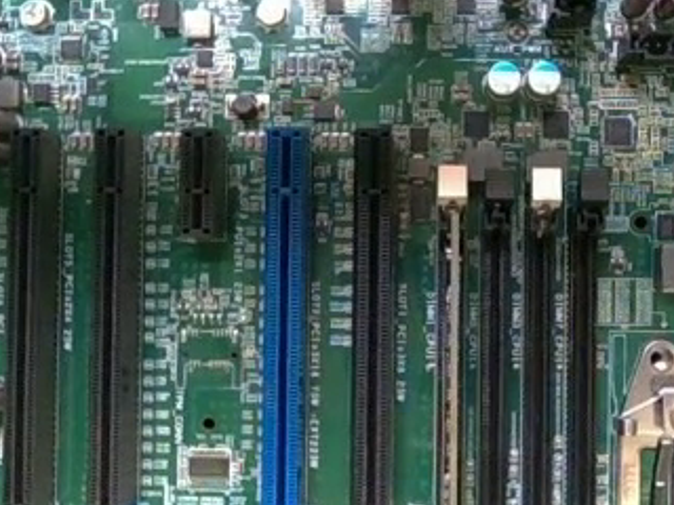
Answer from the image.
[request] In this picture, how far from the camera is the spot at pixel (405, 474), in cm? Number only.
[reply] 19.6
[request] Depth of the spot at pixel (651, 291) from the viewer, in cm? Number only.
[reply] 19.1
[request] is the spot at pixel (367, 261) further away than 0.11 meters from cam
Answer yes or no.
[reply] yes
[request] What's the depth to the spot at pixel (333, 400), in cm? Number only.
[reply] 19.9
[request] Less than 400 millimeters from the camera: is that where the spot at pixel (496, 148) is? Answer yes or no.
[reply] yes
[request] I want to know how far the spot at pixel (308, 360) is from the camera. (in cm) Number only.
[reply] 19.9
